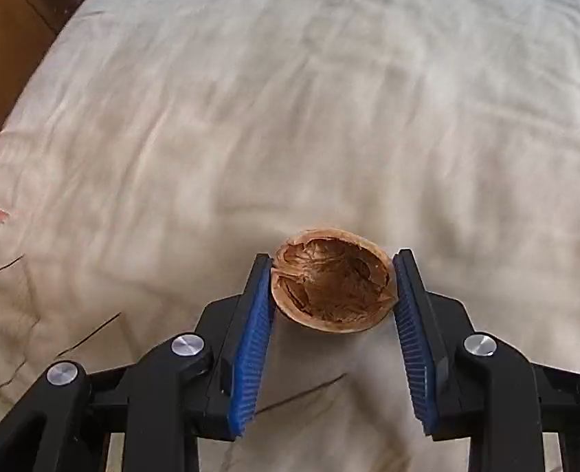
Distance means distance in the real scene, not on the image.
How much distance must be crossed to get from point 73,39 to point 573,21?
0.29m

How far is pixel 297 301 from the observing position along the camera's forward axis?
122mm

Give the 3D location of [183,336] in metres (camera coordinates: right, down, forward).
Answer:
(-0.023, 0.022, 0.087)

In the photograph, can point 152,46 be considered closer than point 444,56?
No

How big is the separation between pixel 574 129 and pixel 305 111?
0.10 meters

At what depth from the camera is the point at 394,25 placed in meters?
0.16

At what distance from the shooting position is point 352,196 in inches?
5.43

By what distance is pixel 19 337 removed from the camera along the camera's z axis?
16.3cm

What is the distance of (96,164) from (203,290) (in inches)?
3.42

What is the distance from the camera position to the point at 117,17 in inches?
8.78

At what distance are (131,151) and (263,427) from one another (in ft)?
0.41

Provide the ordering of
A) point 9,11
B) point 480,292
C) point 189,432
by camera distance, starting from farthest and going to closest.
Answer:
point 9,11
point 480,292
point 189,432

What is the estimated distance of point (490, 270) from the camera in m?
0.12

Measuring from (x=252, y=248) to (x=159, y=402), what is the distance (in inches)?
3.09

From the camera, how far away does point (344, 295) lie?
12.2 cm

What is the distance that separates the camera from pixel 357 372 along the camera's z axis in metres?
0.12

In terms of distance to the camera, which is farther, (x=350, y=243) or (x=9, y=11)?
(x=9, y=11)

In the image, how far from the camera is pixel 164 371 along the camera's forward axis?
0.08 metres

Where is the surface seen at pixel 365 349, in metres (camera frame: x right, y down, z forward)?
(0.022, 0.034, 0.121)

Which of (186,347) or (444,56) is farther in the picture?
(444,56)

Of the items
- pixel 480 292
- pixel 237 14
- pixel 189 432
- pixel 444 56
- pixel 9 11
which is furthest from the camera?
pixel 9 11

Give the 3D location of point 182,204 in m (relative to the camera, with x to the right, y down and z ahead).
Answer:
(-0.041, -0.011, 0.158)

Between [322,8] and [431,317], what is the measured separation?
14.9cm
